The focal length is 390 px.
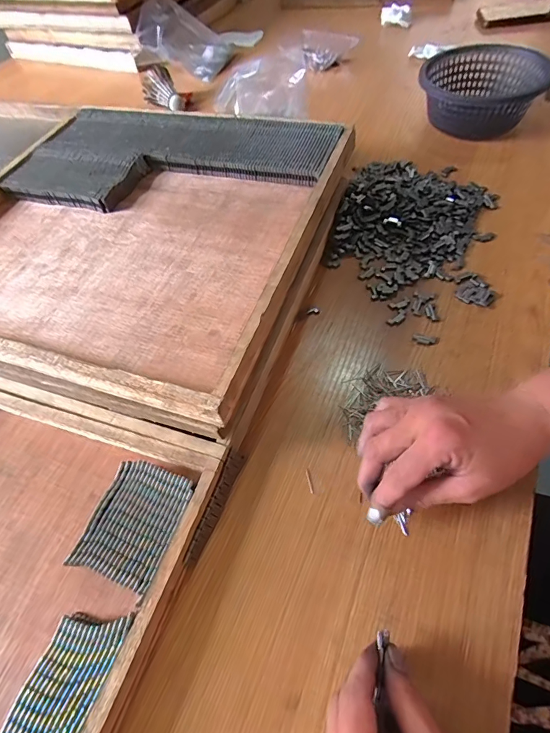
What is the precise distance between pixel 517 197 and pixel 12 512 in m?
0.647

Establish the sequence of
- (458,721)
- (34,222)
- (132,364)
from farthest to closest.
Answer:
1. (34,222)
2. (132,364)
3. (458,721)

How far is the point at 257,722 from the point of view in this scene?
0.245 metres

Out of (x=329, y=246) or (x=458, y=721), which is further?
(x=329, y=246)

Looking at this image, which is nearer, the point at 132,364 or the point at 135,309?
the point at 132,364

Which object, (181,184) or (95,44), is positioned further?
(95,44)

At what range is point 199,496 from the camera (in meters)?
0.300

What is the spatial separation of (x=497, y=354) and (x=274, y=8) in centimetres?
117.3

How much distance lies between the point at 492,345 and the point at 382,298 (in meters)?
0.118

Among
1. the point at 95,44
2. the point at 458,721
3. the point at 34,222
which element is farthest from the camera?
the point at 95,44

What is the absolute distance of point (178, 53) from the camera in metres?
0.824

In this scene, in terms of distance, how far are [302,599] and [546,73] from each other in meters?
0.713

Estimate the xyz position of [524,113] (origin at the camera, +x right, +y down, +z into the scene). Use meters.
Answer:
(0.350, -0.354, 0.552)

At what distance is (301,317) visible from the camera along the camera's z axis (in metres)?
0.421

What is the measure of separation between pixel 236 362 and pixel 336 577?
6.78 inches

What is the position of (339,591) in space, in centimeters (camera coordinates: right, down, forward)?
(4.6, 16.0, 27.6)

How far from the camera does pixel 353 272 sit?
0.452 meters

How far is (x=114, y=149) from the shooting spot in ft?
1.626

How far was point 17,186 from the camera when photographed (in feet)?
1.582

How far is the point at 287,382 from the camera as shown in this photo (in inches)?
14.96

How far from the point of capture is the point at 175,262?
396 mm

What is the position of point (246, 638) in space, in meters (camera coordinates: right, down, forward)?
(-0.020, 0.186, 0.267)

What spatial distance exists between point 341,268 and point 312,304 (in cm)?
6.7
